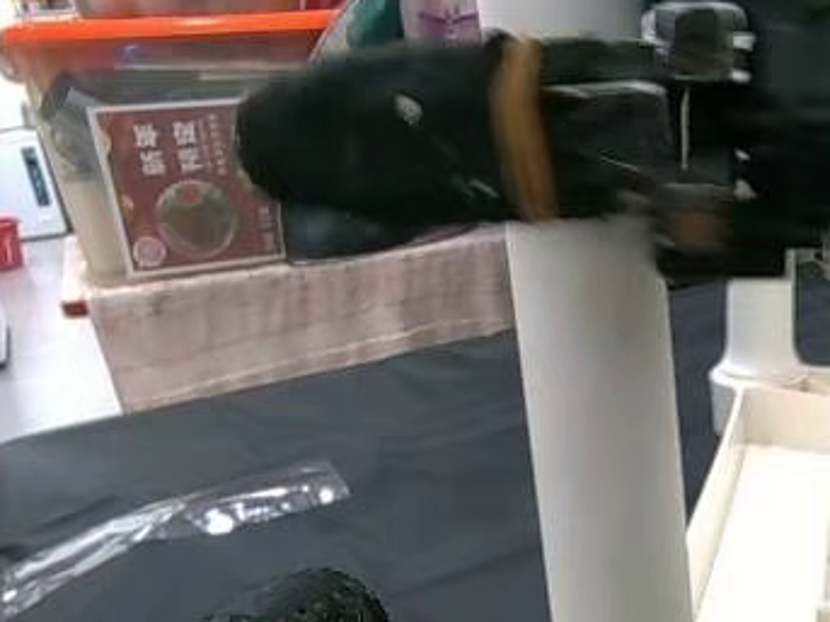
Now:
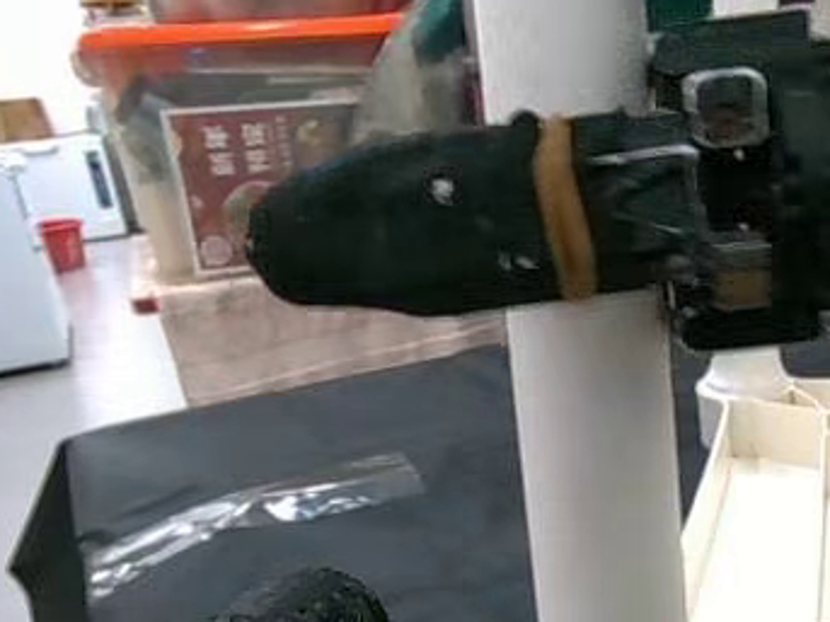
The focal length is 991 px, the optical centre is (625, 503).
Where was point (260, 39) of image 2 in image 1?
[190, 35]
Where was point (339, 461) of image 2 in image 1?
[264, 469]
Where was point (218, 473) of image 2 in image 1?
[139, 483]
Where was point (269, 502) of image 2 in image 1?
[192, 512]
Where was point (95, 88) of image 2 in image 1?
[18, 85]
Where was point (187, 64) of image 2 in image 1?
[115, 60]
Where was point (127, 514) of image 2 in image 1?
[42, 527]
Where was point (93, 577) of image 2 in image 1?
[5, 594]
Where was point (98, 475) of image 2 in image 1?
[14, 487]
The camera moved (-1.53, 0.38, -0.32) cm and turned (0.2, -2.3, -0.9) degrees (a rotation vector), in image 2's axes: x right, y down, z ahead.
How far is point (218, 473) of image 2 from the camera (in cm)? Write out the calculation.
Same point in image 1: (139, 483)
Lens distortion: small
Corrected for the turn = (139, 483) rotated by (-0.2, 2.3, 0.9) degrees = (188, 480)
Disparity in x = 188 - 218 = -30 px
Pixels from centre = 188 - 625 = -437 px
Depth = (focal length · move right - pixels from centre · move ahead) / disparity = (991 · (-1.53) - (-437) · (-0.32)) / (-30) = (-1516.23 - 139.84) / (-30) = -1656.07 / (-30) = 55.2 cm
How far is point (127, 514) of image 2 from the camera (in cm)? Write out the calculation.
Same point in image 1: (42, 527)
Lens distortion: small
Corrected for the turn = (42, 527) rotated by (-0.2, 2.3, 0.9) degrees = (94, 521)
Disparity in x = 94 - 127 = -33 px
Pixels from centre = 94 - 625 = -531 px
Depth = (focal length · move right - pixels from centre · move ahead) / disparity = (991 · (-1.53) - (-531) · (-0.32)) / (-33) = (-1516.23 - 169.92) / (-33) = -1686.15 / (-33) = 51.1 cm
